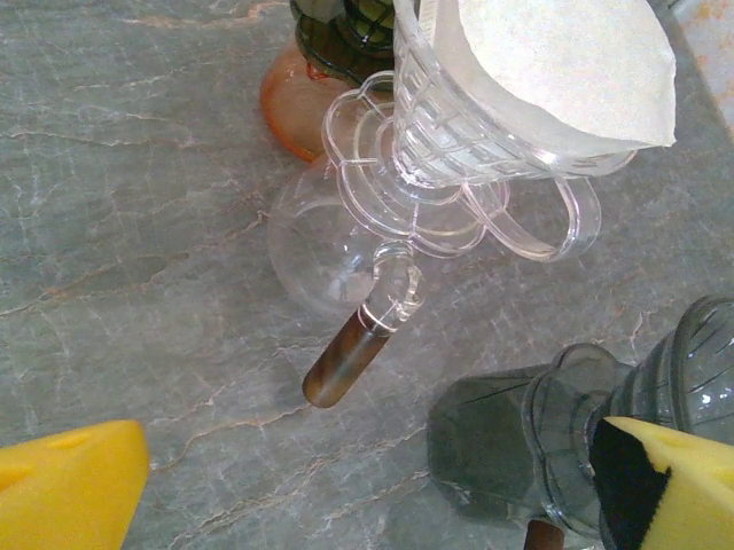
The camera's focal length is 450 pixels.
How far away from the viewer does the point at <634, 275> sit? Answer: 431 mm
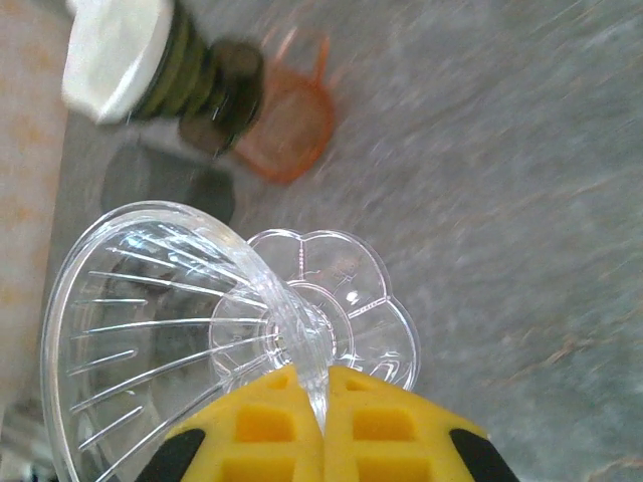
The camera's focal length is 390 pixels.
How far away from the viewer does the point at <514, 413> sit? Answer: 243 mm
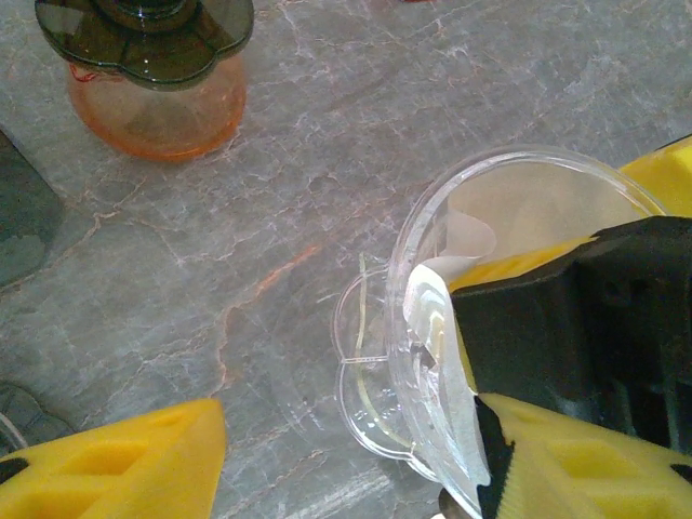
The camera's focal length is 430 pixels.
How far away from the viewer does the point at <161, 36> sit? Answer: 191 mm
